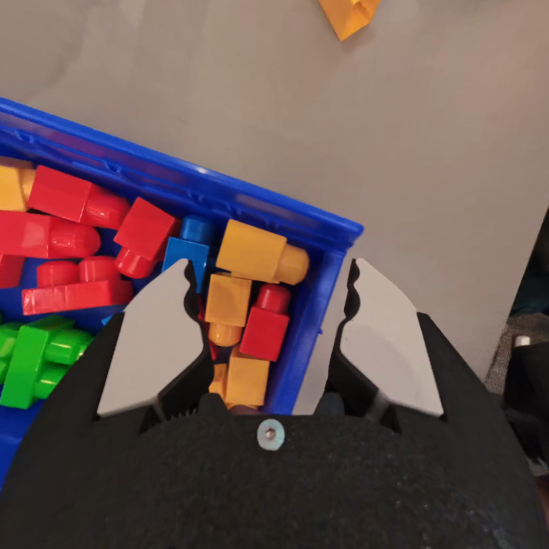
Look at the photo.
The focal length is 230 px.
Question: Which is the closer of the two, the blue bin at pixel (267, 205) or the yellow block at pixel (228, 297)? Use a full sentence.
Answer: The blue bin at pixel (267, 205) and the yellow block at pixel (228, 297) differ in depth, and the closer of them is the blue bin.

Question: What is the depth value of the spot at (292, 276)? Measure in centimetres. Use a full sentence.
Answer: The spot at (292, 276) sits 15.7 centimetres from the camera.

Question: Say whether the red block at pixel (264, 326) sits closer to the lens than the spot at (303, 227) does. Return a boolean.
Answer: False

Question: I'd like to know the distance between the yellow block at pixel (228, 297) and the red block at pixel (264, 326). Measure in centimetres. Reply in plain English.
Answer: Straight-line distance, the yellow block at pixel (228, 297) to the red block at pixel (264, 326): 3.6 centimetres.

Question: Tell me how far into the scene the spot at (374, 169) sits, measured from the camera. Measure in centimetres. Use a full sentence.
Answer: In camera coordinates, the spot at (374, 169) has a depth of 21.1 centimetres.

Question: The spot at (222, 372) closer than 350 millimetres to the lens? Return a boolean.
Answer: True

